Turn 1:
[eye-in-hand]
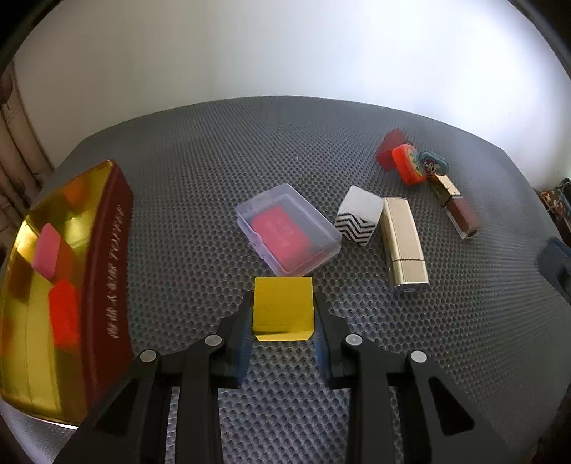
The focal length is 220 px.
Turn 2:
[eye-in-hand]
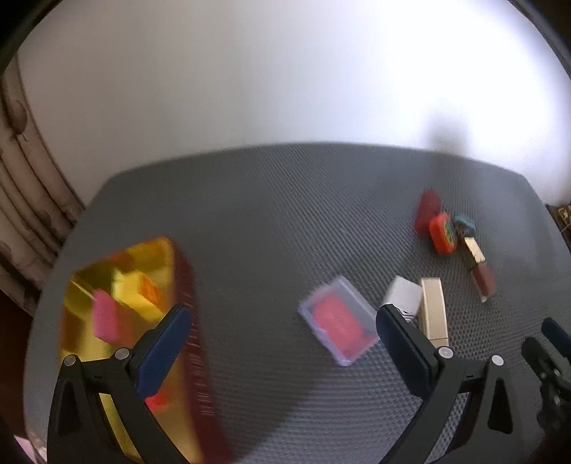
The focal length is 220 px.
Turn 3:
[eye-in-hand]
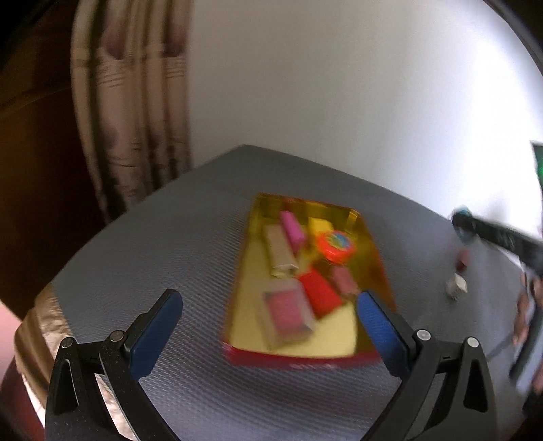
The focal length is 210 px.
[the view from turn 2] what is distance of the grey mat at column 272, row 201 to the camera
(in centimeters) 30.3
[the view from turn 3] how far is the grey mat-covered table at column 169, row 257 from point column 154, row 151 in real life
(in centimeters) 55.8
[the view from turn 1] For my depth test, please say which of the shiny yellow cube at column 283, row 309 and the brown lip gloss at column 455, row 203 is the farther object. brown lip gloss
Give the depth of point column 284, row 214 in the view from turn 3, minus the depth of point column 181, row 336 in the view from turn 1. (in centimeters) 18.7
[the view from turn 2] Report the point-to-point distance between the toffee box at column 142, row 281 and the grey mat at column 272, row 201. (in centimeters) 19.7
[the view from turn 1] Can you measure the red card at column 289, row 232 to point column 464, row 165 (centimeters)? 33.3
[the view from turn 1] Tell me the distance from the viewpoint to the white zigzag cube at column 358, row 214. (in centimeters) 14.7
